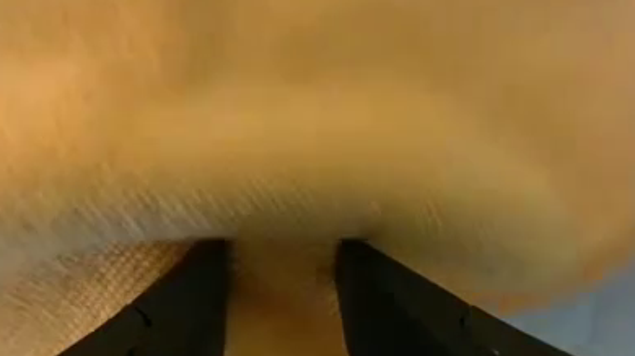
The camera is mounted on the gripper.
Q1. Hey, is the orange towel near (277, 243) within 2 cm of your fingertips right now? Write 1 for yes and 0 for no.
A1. 1

